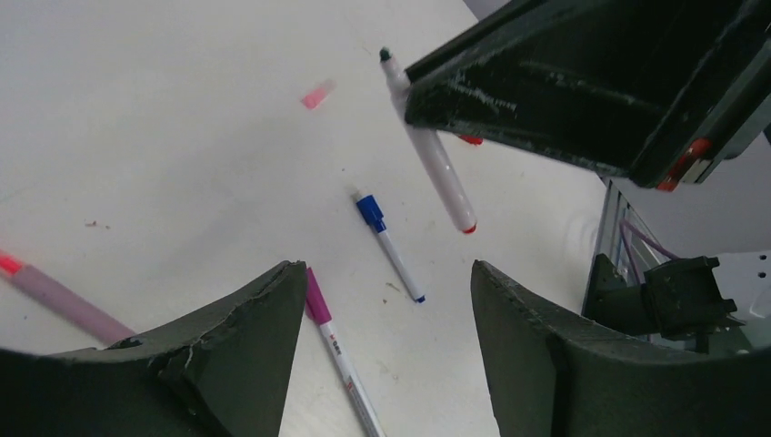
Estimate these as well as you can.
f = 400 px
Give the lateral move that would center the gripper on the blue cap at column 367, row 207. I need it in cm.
left 1.9 centimeters
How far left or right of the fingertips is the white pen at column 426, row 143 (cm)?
right 1.4 centimeters
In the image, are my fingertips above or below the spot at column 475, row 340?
above
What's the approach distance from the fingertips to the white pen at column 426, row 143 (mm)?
28 millimeters
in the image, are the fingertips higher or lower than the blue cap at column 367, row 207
lower
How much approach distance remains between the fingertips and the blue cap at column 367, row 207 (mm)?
147 millimeters
